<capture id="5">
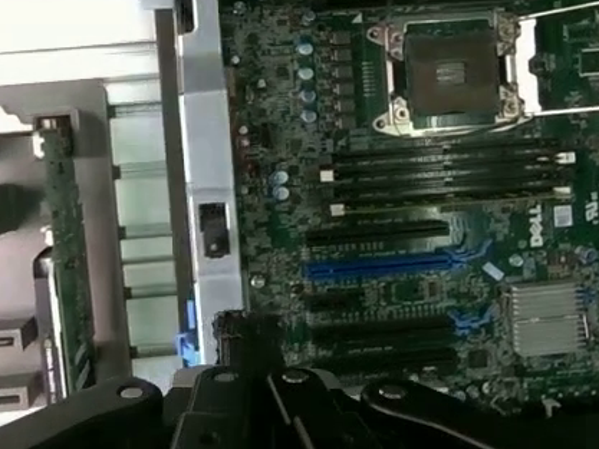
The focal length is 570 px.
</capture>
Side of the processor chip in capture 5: right.
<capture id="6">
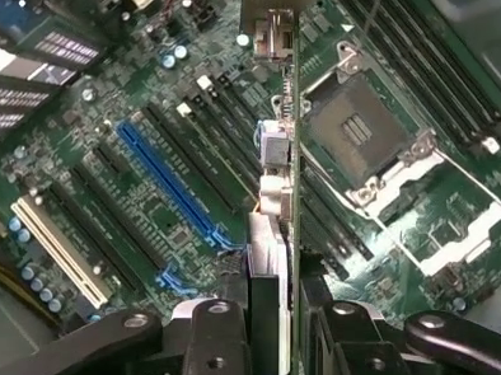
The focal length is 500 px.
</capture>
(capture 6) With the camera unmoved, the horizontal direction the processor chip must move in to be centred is left.
